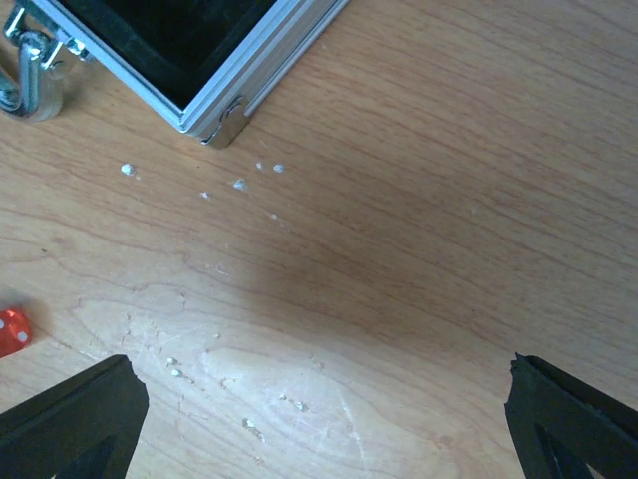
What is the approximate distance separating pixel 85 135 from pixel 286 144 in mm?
75

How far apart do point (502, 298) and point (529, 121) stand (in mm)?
61

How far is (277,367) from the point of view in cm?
14.1

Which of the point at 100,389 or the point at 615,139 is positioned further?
the point at 615,139

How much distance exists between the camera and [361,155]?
0.14 m

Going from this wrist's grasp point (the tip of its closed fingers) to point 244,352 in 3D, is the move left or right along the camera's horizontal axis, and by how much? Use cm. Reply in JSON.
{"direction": "left", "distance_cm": 2.8}

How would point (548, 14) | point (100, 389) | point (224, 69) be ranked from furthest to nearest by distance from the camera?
1. point (548, 14)
2. point (224, 69)
3. point (100, 389)

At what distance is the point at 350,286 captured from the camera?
0.14 meters

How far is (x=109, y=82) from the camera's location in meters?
0.14

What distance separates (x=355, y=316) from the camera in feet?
0.45

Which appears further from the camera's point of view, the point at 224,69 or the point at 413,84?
the point at 413,84

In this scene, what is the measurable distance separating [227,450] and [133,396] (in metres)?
0.07

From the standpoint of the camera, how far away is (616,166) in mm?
129

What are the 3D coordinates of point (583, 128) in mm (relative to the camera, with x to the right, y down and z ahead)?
(89, -37, 130)

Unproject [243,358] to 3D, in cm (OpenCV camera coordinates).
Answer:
(-2.8, 4.3, 14.1)

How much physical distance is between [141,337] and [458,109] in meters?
0.14

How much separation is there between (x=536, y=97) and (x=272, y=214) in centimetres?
9.8

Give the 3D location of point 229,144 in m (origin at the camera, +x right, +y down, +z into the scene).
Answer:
(-0.032, -0.034, 0.138)

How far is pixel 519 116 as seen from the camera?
13.1 cm

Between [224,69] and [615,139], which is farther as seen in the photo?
[615,139]

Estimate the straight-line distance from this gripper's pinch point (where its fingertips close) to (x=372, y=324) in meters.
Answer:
0.05

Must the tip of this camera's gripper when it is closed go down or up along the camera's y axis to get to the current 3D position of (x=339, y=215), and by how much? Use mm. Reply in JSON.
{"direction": "up", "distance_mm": 42}

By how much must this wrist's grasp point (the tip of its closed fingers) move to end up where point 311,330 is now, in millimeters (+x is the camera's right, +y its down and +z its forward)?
(-4, -1, 44)

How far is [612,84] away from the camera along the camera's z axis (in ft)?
0.42

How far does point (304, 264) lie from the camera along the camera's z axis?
0.14m

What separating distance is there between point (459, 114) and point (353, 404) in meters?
0.11

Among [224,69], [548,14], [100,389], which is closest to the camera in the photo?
[100,389]
